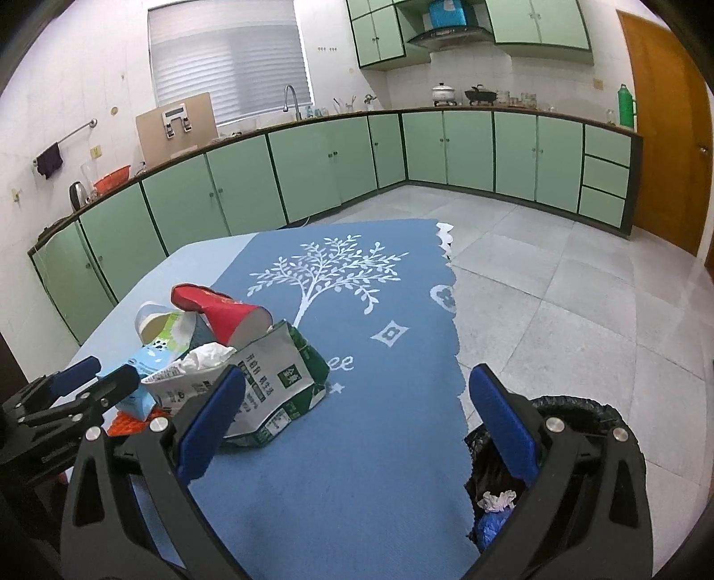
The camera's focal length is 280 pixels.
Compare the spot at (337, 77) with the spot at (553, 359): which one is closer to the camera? The spot at (553, 359)
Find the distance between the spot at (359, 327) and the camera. Approximately 0.25 meters
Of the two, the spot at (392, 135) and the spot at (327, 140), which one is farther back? The spot at (392, 135)
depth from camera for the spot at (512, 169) Approximately 1.70 meters
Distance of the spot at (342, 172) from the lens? Approximately 2.02 meters
